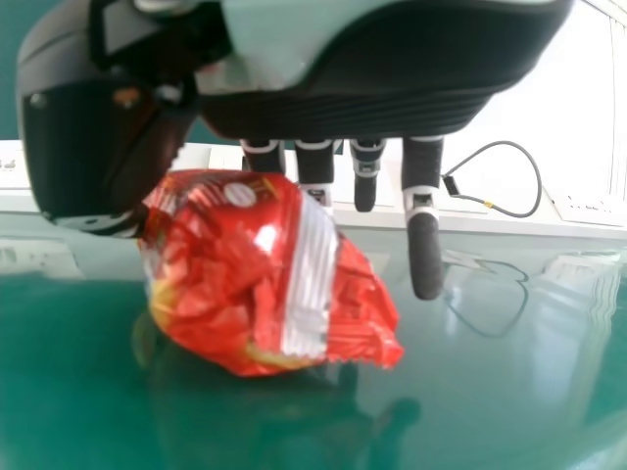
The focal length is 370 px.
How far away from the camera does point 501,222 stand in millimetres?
491

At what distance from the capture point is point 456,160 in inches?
22.09

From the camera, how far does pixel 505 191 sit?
54.2cm

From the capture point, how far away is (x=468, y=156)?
0.579 m

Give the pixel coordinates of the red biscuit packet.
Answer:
[236,279]
